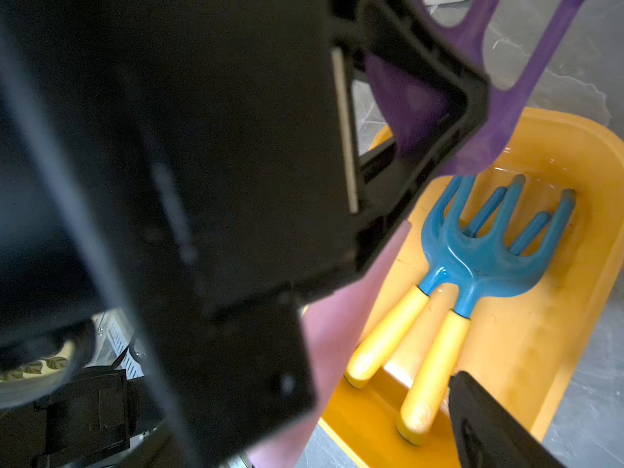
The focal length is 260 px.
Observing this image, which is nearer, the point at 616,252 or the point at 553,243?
the point at 616,252

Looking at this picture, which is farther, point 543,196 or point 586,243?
point 543,196

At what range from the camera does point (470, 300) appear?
0.186 m

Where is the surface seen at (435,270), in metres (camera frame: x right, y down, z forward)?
(0.101, 0.027, 0.206)

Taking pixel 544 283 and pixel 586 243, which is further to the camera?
pixel 544 283

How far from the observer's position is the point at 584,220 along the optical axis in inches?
6.44

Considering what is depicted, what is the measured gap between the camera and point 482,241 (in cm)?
18.2

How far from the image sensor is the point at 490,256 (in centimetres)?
17.8

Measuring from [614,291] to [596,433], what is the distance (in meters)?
0.088

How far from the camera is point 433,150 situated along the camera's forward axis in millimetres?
75

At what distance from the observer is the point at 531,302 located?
0.184 m

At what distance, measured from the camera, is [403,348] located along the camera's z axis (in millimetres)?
230

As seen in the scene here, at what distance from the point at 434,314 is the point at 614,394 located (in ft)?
0.385

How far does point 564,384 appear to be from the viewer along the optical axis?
127 millimetres

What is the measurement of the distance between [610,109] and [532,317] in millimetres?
157

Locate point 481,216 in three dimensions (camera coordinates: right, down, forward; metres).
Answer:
(0.133, -0.013, 0.195)

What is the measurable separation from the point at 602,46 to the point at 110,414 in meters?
0.568
